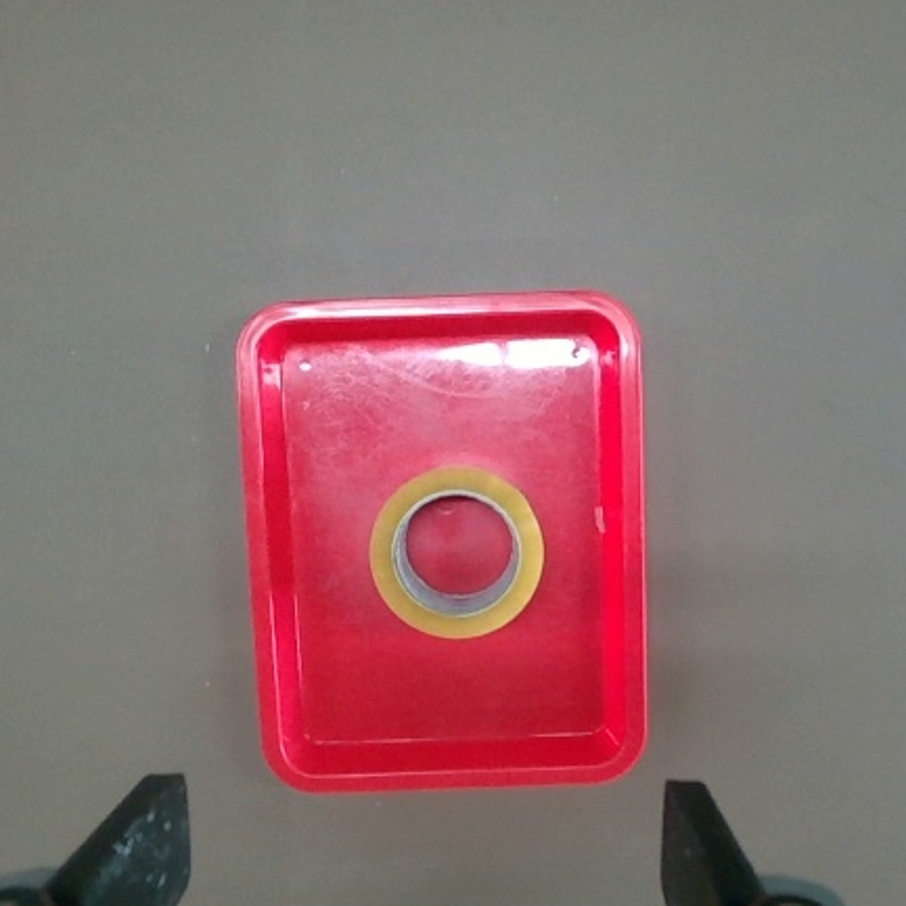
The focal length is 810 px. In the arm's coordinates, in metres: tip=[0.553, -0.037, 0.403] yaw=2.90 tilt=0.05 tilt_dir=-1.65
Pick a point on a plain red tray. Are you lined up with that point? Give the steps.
Plain red tray: at (283, 524)
Where the gripper would land: (470, 549)
Offset right in the image ≈ -0.130 m
Offset up in the image ≈ 0.021 m
Image right, in the arm's axes = (cos(yaw), sin(yaw)) = (cos(2.90), sin(2.90)) = (-0.971, 0.239)
Image up, in the arm's axes = (-sin(yaw), cos(yaw)) = (-0.239, -0.971)
Move = offset right × image right + offset up × image up = -0.130 × (-0.971, 0.239) + 0.021 × (-0.239, -0.971) = (0.121, -0.051) m
Target = tip + move = (0.553, -0.037) + (0.121, -0.051) = (0.674, -0.088) m
Distance to move = √(0.121² + (-0.051)²) = 0.131 m
Lined up (within 0.02 m)? 0.131 ≥ 0.02, so no
